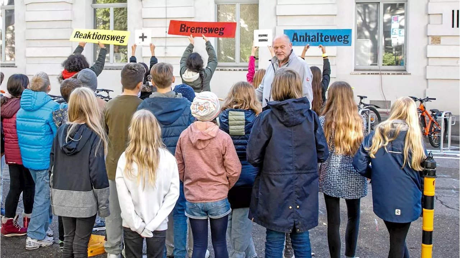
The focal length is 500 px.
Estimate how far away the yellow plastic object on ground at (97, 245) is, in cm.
526.6
